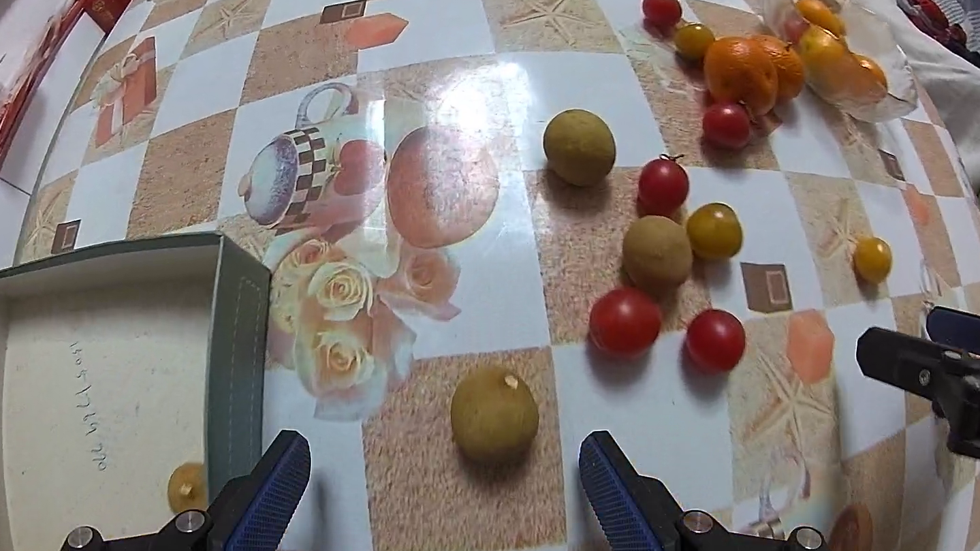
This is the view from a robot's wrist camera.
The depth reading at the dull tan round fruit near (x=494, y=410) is 0.11 m.
